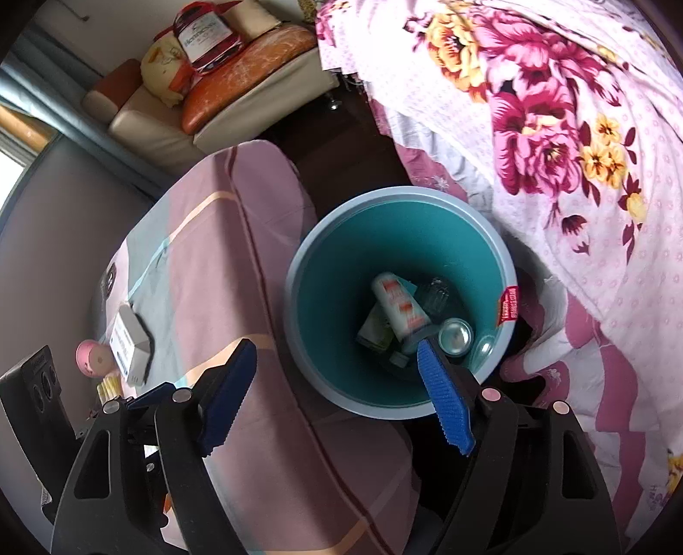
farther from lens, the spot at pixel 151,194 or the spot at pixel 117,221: the spot at pixel 151,194
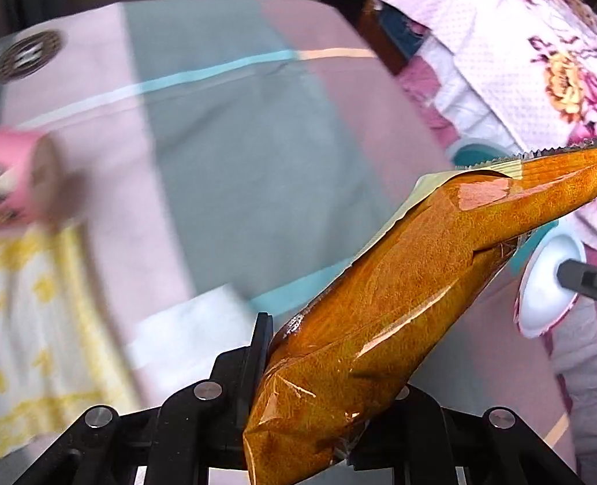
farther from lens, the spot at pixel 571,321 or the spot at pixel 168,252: the spot at pixel 571,321
